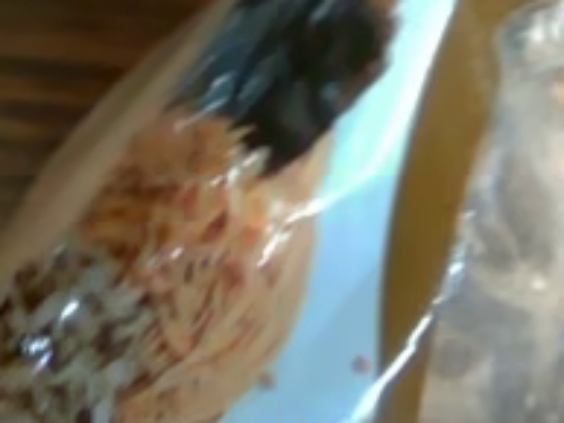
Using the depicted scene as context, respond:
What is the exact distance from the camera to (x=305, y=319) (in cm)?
7.0

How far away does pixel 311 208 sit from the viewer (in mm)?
70

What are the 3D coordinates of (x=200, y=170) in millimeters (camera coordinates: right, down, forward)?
(-6, -3, 68)

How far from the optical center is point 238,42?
0.070 meters

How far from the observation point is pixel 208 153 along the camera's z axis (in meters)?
0.068

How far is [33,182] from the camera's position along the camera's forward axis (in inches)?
3.41

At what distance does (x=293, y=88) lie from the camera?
6.9 cm

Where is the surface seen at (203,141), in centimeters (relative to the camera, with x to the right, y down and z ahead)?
(-0.6, -0.5, 6.8)

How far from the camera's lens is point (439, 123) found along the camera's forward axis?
0.239 ft

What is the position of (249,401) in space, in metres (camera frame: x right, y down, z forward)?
(-0.003, 0.014, 0.070)

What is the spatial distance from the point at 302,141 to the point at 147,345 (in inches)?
0.73

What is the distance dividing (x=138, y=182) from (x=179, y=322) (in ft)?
0.034

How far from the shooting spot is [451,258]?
0.242 feet

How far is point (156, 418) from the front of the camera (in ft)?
0.228
